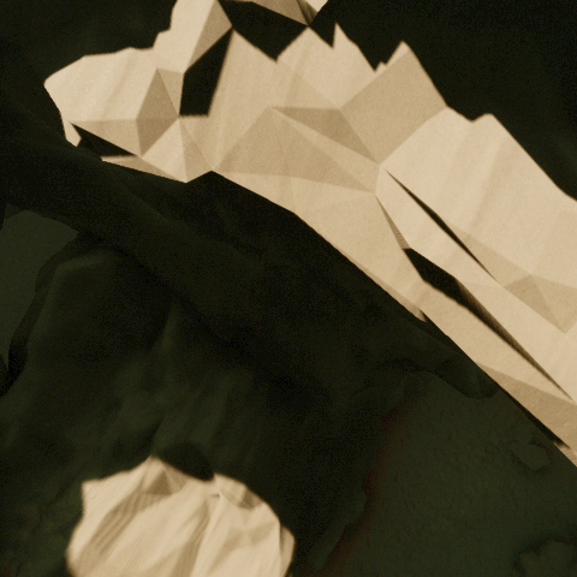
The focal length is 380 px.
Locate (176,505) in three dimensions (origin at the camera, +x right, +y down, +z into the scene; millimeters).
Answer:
(-2869, 5628, 10177)

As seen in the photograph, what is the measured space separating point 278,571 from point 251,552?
1.00 m

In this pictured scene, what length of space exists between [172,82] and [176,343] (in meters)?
7.10

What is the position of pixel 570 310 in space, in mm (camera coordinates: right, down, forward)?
(3325, 263, 4287)

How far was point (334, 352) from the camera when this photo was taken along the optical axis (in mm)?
9598

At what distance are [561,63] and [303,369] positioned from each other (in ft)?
25.8

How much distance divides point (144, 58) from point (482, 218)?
4.55 m

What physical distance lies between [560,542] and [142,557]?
666 inches

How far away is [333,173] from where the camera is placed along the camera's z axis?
4.96 m

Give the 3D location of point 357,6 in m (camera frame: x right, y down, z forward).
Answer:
(0.82, -3.26, 4.43)

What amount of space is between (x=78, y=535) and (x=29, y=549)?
3.43ft

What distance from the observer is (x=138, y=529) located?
9740mm

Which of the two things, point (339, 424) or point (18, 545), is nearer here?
point (18, 545)

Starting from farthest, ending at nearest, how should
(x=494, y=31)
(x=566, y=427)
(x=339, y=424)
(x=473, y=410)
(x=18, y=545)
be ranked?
(x=473, y=410) > (x=339, y=424) > (x=18, y=545) > (x=566, y=427) > (x=494, y=31)

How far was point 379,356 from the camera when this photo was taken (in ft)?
31.3

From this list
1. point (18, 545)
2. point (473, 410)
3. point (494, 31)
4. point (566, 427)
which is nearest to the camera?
point (494, 31)

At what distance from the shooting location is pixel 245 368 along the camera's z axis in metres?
11.2

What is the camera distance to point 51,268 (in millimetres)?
12635

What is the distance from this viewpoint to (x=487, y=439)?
1823cm

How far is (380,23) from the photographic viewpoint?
14.4ft

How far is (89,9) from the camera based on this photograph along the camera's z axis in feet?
16.6

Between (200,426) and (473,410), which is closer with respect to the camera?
(200,426)

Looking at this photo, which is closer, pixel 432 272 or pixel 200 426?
pixel 432 272
